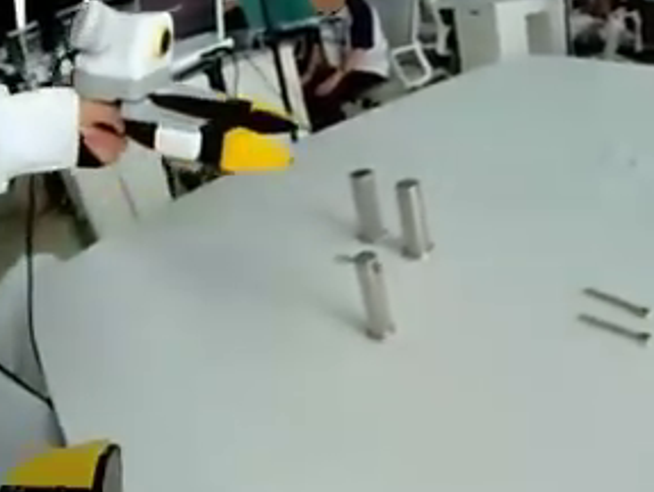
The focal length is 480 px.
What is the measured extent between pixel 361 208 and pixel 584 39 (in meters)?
4.081

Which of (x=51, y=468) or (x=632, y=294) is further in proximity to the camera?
(x=632, y=294)

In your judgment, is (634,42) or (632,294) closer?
(632,294)

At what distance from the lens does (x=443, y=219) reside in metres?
0.447

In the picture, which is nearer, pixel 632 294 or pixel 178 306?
pixel 632 294

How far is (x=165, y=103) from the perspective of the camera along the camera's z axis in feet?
1.239

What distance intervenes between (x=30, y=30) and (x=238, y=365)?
5256 millimetres

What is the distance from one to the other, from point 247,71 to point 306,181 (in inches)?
67.23

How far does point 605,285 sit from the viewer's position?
0.310 metres

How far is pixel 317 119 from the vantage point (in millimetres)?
2464

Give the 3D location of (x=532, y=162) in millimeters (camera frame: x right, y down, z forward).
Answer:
(234, -96, 516)

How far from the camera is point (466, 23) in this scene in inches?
129.06

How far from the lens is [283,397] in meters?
0.295

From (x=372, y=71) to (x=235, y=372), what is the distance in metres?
2.339

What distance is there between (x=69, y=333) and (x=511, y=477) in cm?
39.7

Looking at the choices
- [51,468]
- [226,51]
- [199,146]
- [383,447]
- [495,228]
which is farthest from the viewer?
[226,51]

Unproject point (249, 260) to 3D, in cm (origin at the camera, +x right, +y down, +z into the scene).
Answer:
(-7.4, 1.4, 45.7)

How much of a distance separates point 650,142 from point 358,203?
1.301ft

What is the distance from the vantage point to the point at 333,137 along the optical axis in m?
0.740

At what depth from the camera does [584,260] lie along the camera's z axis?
1.116 feet

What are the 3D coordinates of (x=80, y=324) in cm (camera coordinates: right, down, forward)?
(-24.0, 7.6, 42.4)

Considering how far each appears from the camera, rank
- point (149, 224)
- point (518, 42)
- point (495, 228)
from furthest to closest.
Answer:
point (518, 42)
point (149, 224)
point (495, 228)

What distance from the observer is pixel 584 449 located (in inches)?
8.15
